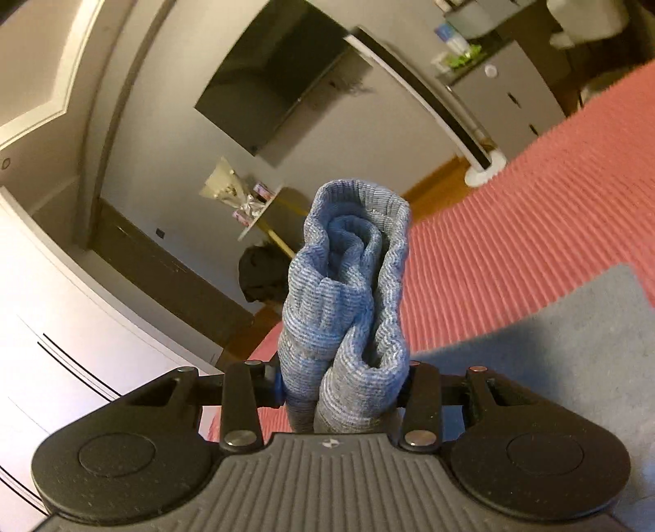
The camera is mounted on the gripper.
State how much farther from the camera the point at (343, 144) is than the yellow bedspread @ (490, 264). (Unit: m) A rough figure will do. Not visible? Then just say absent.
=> absent
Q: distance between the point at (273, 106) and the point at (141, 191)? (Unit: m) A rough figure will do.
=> 1.7
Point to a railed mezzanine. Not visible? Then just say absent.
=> absent
